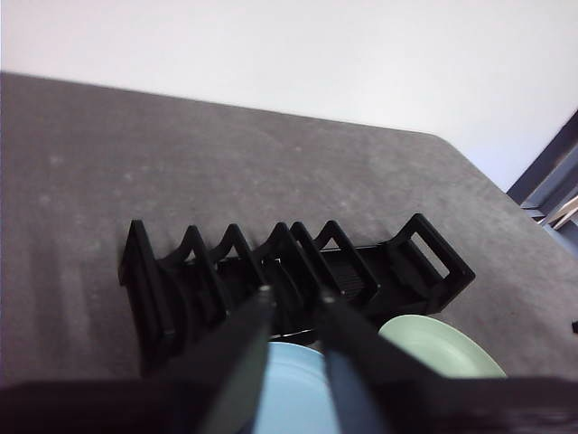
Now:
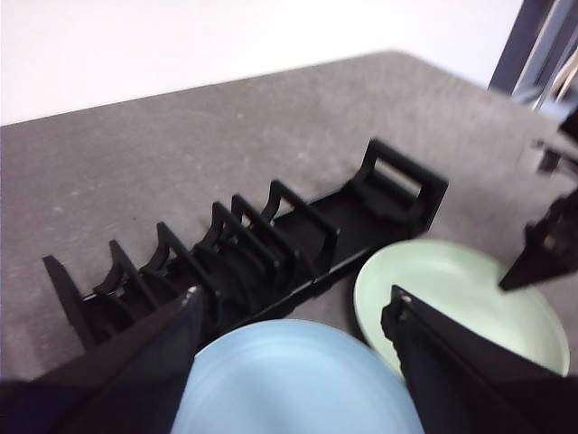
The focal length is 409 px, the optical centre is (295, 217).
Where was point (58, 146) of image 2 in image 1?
[137, 120]
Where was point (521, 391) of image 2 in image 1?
on the gripper
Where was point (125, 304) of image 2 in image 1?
[178, 284]
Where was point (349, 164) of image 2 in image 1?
[383, 226]
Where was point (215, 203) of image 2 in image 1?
[280, 223]
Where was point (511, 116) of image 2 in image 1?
[527, 232]
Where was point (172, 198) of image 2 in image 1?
[229, 202]
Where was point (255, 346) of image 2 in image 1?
[279, 361]
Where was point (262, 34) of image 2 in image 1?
[337, 86]
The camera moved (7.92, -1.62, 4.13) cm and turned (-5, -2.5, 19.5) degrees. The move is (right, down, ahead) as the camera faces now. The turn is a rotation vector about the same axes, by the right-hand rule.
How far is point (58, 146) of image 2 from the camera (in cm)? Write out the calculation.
In image 1: (137, 120)
Lens distortion: small
Without the rotation = (137, 120) rotated by (5, 2.5, -19.5) degrees = (125, 140)
Disparity in x = 125 − 58 = 67 px
Pixels from centre = 125 − 295 = -170 px
Depth = (focal length × move right − pixels from centre × move ahead) / disparity = (409 × 7.92 − (-170) × 4.13) / 67 = (3239.28 − (-702.1)) / 67 = 3941.38 / 67 = 58.8 cm
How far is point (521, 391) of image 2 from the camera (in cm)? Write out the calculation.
In image 1: it moves with the camera, so can't triangulate
Depth ≈ 6.9 cm
